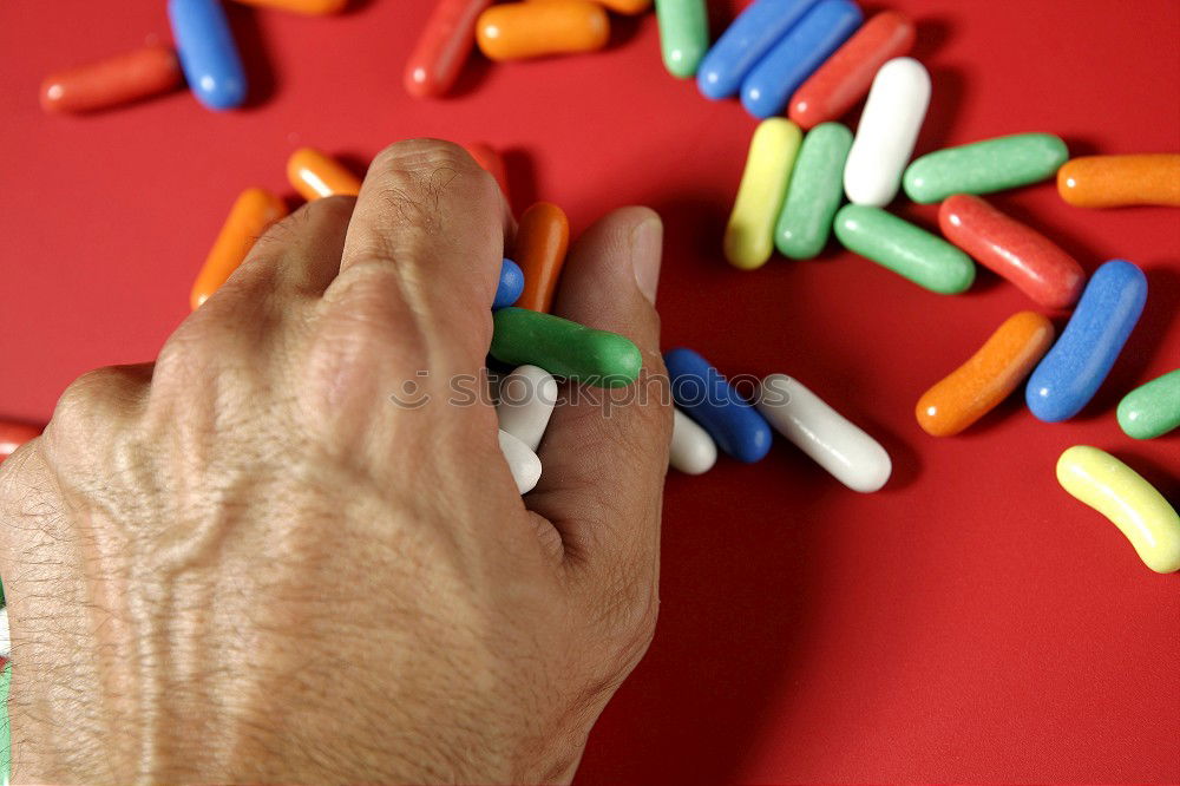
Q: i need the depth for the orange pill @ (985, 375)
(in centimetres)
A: 27.7
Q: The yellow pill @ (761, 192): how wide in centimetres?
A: 0.9
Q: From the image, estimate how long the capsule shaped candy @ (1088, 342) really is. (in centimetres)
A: 3.0
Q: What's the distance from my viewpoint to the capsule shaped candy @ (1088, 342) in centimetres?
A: 27.6
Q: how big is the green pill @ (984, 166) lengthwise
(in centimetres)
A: 3.1
